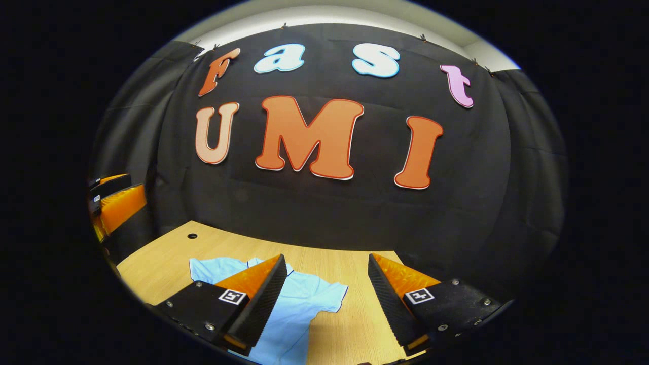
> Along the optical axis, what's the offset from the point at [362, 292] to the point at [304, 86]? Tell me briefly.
Close to 9.0 centimetres.
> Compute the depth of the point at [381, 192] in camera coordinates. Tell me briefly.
Roughly 56.9 centimetres from the viewpoint.
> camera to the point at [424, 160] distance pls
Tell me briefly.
Roughly 52.4 centimetres from the viewpoint.
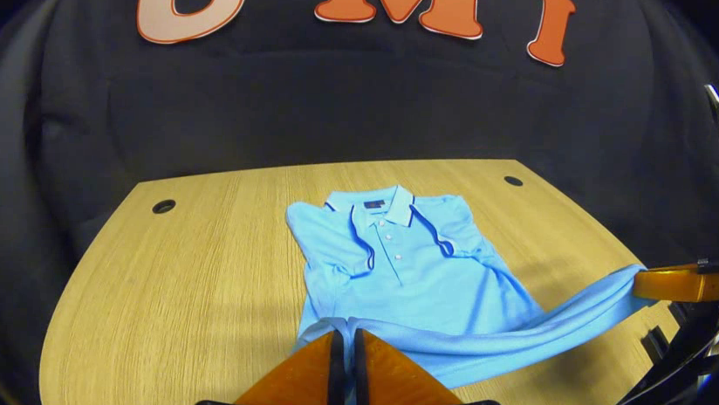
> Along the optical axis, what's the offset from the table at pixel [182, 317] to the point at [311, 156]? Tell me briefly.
Close to 37.4 centimetres.
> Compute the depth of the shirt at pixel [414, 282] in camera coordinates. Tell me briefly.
Roughly 36.1 centimetres from the viewpoint.
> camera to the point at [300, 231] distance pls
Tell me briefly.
Roughly 43.8 centimetres from the viewpoint.
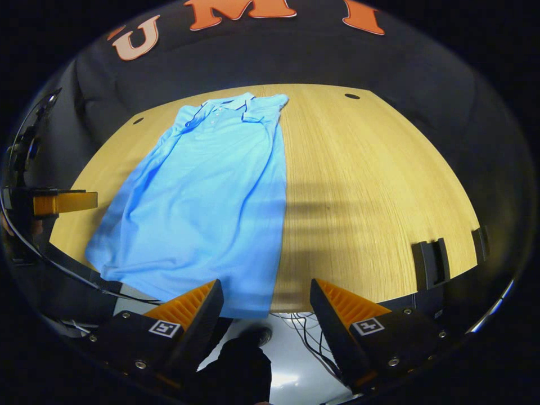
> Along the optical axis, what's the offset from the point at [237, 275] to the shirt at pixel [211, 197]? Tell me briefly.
Close to 6.4 centimetres.
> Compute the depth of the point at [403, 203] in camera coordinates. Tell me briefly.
Roughly 20.6 centimetres from the viewpoint.
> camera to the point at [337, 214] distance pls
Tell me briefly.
Roughly 20.8 centimetres from the viewpoint.
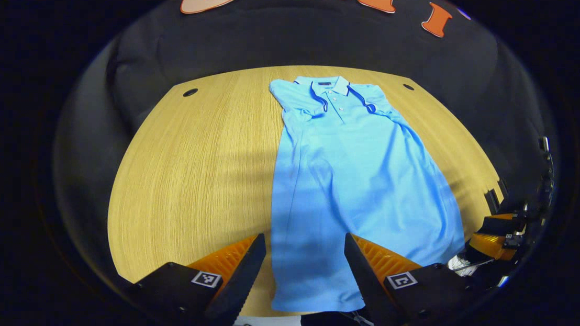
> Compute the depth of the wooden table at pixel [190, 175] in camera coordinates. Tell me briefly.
Roughly 26.5 centimetres from the viewpoint.
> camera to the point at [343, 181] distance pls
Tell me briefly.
Roughly 24.7 centimetres from the viewpoint.
